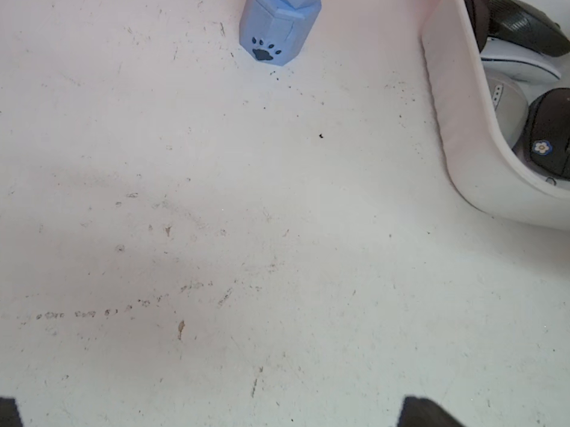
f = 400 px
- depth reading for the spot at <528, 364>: 34.1 centimetres
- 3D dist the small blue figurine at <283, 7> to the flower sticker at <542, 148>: 24.4 centimetres
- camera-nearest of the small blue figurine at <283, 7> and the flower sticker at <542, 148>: the small blue figurine
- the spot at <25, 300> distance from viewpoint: 22.3 centimetres
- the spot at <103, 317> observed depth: 23.8 centimetres
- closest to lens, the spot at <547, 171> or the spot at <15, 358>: the spot at <15, 358>
